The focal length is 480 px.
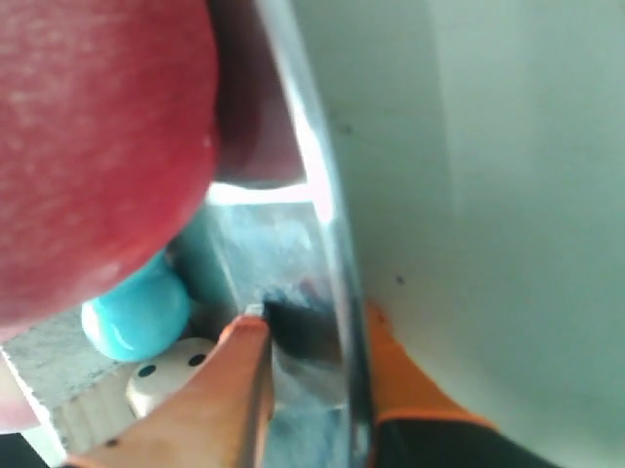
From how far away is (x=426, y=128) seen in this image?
0.092 metres

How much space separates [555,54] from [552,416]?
7.2cm

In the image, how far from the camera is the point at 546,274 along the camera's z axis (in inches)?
3.46

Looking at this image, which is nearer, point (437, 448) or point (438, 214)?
point (437, 448)

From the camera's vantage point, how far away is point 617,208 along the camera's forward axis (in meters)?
0.076

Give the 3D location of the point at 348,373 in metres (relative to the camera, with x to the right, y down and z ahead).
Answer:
(0.007, 0.029, 0.086)

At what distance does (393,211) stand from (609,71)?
48mm

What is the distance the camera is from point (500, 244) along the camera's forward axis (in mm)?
91

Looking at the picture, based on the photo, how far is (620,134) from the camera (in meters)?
0.072

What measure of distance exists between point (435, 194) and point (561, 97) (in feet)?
0.096

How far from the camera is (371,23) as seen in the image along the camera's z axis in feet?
0.299

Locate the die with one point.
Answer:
(166, 381)

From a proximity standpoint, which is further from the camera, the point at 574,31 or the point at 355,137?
the point at 355,137

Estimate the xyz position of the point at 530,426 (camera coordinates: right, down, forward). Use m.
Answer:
(0.047, 0.046, 0.104)

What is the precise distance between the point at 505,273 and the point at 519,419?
36 mm

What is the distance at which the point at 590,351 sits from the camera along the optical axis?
3.47 inches

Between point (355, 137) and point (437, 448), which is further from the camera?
point (355, 137)

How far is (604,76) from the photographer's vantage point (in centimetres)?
7.0
